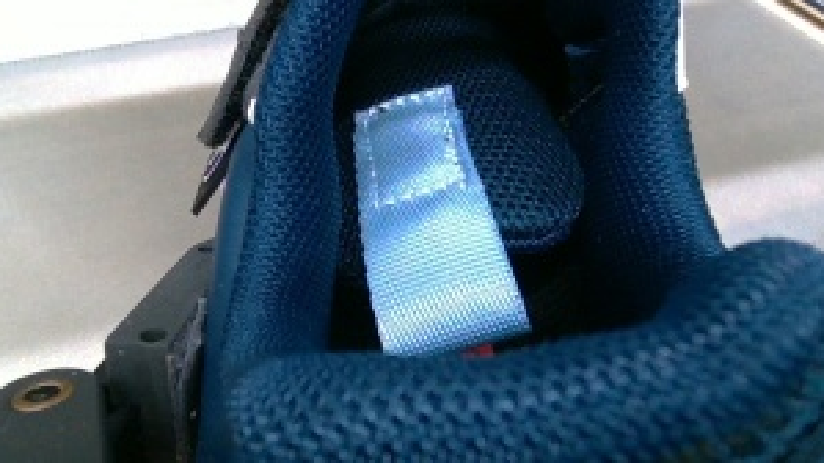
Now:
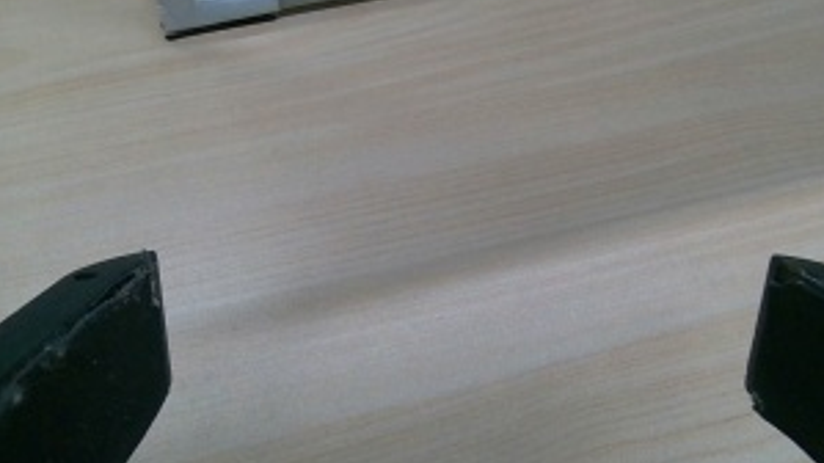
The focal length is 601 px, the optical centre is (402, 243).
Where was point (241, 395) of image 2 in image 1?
out of view
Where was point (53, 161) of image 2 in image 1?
out of view
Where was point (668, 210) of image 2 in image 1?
out of view
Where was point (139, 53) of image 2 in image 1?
out of view
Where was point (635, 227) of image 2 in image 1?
out of view
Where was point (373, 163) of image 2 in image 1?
out of view
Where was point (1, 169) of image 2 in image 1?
out of view
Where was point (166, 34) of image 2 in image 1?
out of view
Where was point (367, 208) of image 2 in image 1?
out of view
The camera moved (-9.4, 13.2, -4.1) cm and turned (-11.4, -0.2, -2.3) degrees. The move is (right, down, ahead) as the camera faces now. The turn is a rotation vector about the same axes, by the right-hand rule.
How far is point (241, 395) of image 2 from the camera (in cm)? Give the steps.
In image 1: out of view, so can't triangulate
Depth ~ 13.1 cm
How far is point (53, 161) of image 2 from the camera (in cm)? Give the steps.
In image 1: out of view, so can't triangulate
Depth ~ 16.0 cm
